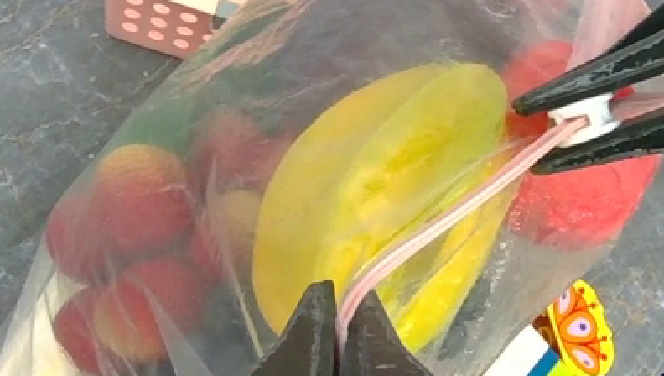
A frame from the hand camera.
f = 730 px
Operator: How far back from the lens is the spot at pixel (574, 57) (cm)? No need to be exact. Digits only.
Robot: 20
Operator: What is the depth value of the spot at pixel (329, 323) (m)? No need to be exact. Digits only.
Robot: 0.12
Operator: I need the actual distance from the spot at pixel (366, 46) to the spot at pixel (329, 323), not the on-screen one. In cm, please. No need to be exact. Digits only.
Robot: 12
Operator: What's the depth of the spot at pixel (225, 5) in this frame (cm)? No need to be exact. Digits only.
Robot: 37
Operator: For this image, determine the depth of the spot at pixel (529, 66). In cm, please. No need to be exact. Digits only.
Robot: 20
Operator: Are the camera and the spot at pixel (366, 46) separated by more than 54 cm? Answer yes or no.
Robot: No
